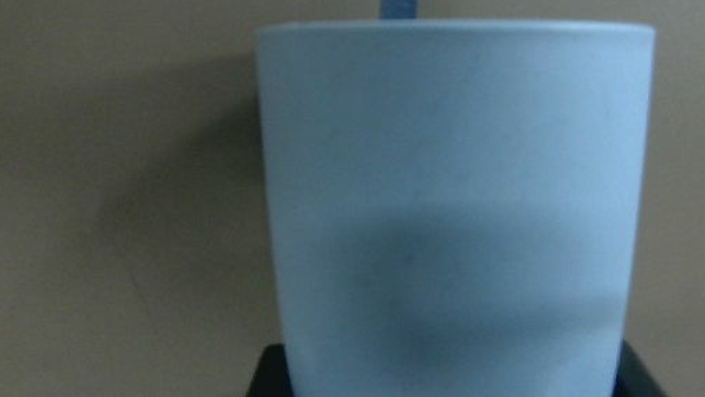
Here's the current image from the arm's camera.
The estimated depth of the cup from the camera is 9.4 cm.
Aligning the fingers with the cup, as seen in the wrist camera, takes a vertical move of 6.2 cm up.
